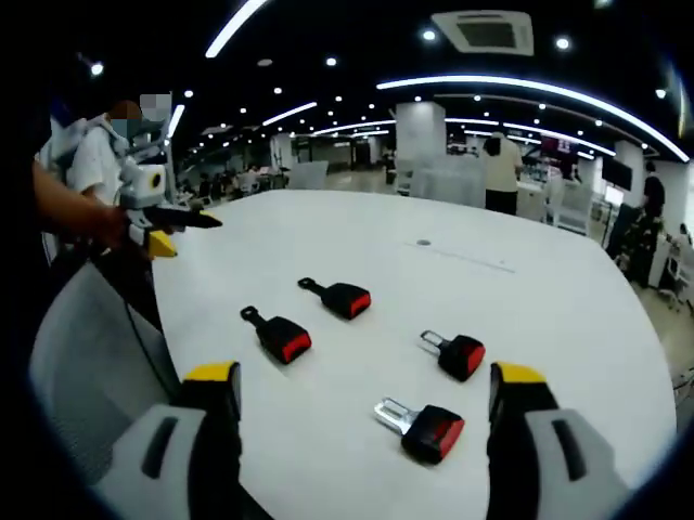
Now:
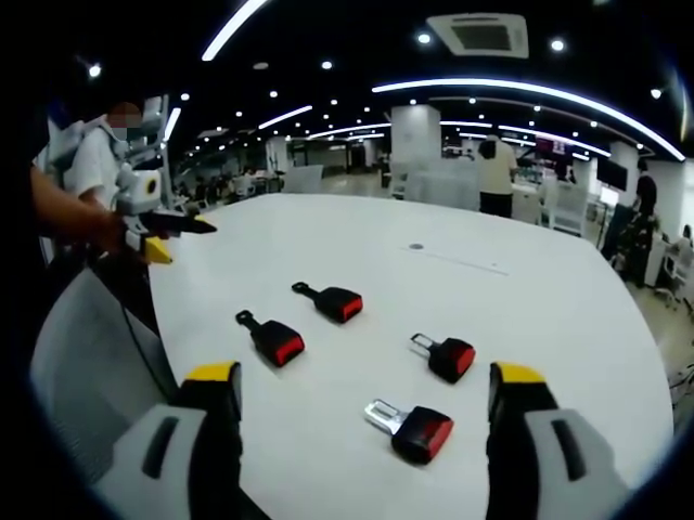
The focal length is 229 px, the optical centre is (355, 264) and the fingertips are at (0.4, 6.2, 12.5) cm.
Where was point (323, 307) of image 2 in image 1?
[330, 303]
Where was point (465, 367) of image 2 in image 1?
[475, 365]
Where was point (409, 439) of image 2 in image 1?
[420, 439]
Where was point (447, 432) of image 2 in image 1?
[458, 432]
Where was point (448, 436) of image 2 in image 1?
[459, 435]
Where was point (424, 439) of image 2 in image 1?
[435, 439]
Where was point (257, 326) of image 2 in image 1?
[263, 322]
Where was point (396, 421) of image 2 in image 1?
[406, 421]
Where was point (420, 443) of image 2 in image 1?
[430, 443]
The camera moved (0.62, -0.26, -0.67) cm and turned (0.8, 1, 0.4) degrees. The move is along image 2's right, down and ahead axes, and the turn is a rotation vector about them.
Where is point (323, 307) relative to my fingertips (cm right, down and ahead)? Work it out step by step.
Same point in image 1: (330, 303)
Lens distortion: small
Without the rotation = (330, 303) rotated by (-0.8, -1, -0.4) degrees = (326, 307)
Shift in x = 326 - 323 = 3 px, too small to triangulate
Estimated depth ≈ 35.9 cm
Right of the camera = (x - centre x) * depth / focal length = (323 - 355) * 35.9 / 229 = -5.0 cm
Down from the camera = (y - centre y) * depth / focal length = (307 - 264) * 35.9 / 229 = 6.7 cm
From the fingertips = (right, down, depth) - fingertips = (-5.0, 6.7, 35.9) - (0.4, 6.2, 12.5) = (-5.4, 0.5, 23.4) cm
Between the fingers? no
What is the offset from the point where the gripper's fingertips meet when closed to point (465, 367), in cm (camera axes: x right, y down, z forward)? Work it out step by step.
Same point in image 1: (475, 365)
Lens distortion: too large to triangulate
Estimated depth ≈ 22.9 cm
Right of the camera ≈ 13.0 cm
Down from the camera ≈ 12.2 cm
From the fingertips = (right, down, depth) - fingertips = (13.0, 12.2, 22.9) - (0.4, 6.2, 12.5) = (12.6, 6.0, 10.4) cm
Between the fingers? no
